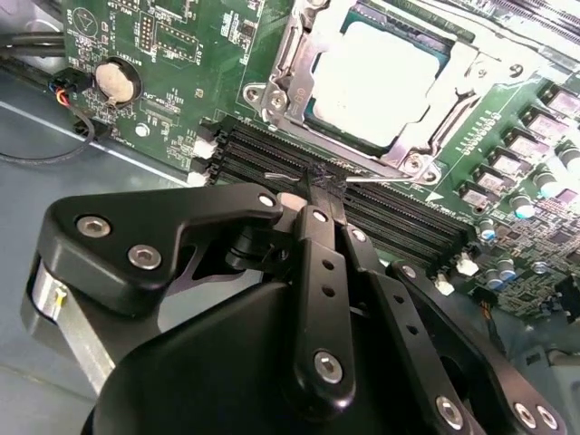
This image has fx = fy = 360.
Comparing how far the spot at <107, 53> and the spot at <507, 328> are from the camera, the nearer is the spot at <107, 53>.
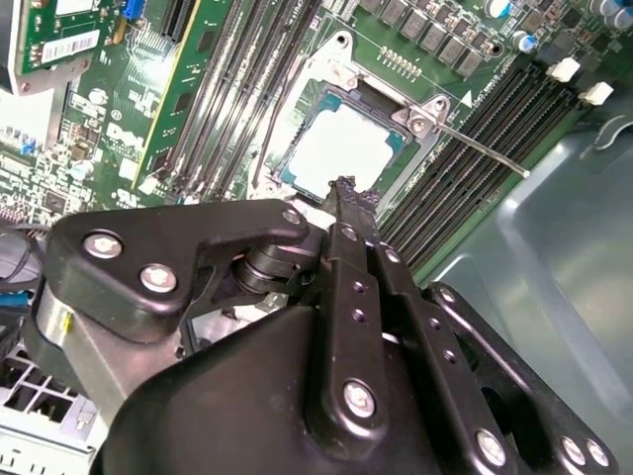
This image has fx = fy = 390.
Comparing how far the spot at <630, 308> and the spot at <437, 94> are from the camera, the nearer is the spot at <630, 308>.
